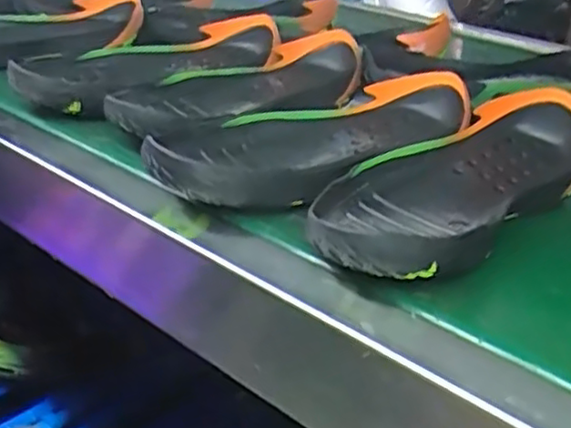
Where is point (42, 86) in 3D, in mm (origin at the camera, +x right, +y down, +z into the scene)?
(-200, -105, 570)

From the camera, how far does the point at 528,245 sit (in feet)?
1.489

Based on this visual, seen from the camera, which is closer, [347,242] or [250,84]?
[347,242]

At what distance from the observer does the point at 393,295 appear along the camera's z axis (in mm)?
389

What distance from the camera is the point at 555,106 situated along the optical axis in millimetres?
537

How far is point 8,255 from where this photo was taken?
38.07 inches

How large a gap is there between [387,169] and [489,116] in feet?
0.354

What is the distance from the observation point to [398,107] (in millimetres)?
576

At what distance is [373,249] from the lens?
35.2cm

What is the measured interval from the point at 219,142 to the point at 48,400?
0.567 metres

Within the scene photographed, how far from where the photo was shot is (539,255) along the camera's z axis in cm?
44.2

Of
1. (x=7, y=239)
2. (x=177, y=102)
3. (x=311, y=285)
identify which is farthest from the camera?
(x=7, y=239)

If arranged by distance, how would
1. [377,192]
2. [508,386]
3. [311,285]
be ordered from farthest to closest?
[377,192]
[311,285]
[508,386]

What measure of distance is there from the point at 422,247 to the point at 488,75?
0.407m

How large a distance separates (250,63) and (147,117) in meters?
0.210

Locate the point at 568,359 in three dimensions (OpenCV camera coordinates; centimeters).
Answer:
(14.2, 7.3, 35.7)

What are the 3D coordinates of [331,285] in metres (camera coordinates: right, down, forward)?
(0.026, 0.041, 0.400)

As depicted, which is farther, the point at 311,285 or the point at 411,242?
the point at 311,285

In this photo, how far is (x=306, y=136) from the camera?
0.540 meters

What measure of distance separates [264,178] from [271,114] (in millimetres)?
116

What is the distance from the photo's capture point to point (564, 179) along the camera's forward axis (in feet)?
1.583

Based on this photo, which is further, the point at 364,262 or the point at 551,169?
the point at 551,169

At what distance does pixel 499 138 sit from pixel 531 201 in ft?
0.295
